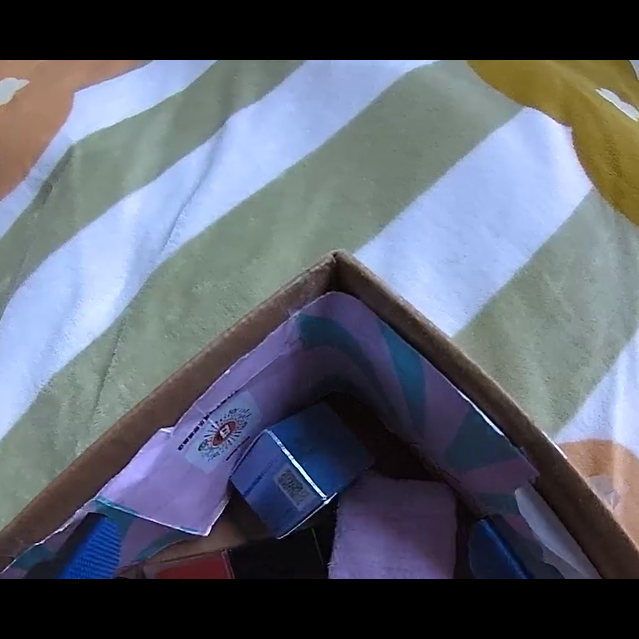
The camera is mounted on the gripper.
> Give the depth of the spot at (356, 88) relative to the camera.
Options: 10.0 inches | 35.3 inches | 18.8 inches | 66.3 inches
10.0 inches
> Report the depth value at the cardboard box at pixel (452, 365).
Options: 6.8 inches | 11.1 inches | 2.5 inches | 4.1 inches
4.1 inches
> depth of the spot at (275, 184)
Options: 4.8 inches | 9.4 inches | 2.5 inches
9.4 inches
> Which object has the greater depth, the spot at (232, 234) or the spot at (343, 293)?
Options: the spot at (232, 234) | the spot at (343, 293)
the spot at (232, 234)
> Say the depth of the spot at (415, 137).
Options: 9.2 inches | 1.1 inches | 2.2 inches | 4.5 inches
9.2 inches
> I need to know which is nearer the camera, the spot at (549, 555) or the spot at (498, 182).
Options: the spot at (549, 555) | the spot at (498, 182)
the spot at (549, 555)
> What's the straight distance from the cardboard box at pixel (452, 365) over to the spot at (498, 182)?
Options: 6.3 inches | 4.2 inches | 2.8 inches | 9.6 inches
6.3 inches
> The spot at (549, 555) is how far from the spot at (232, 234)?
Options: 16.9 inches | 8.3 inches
8.3 inches
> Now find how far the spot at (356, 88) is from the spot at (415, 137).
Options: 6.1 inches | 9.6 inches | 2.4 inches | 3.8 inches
2.4 inches
